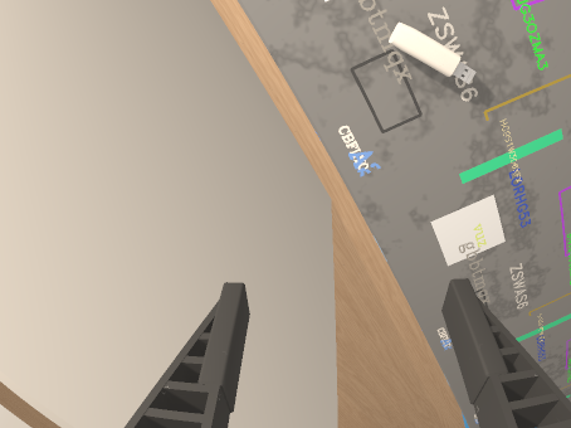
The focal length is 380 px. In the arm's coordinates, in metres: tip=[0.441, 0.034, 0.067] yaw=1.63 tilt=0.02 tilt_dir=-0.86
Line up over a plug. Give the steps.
Plug: at (430, 52)
Spot straight below the gripper: (336, 153)
Error right in the image ≈ 0.047 m
Error up in the image ≈ 0.062 m
Image right, in the arm's axes = (cos(yaw), sin(yaw)) = (cos(1.63), sin(1.63)) = (-0.059, 0.998)
Image up, in the arm's axes = (-sin(yaw), cos(yaw)) = (-0.998, -0.059)
Move = error right * image right + error up * image up = 0.047 * (-0.059, 0.998) + 0.062 * (-0.998, -0.059) = (-0.065, 0.043) m
New position = tip + move = (0.441, 0.034) + (-0.065, 0.043) = (0.376, 0.077) m
Length of the move = sqrt((-0.065)^2 + 0.043^2) = 0.078 m
Already lined up (within 0.02 m)? 0.078 >= 0.02, so no
